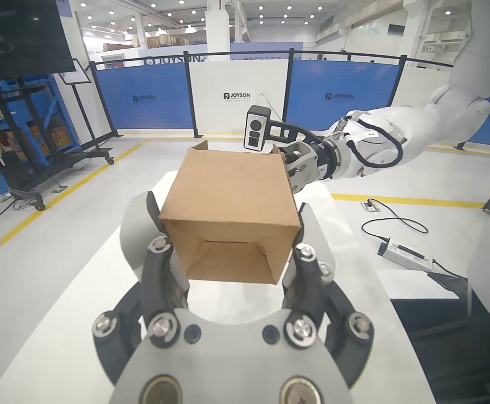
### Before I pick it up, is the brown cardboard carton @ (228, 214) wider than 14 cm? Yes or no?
no

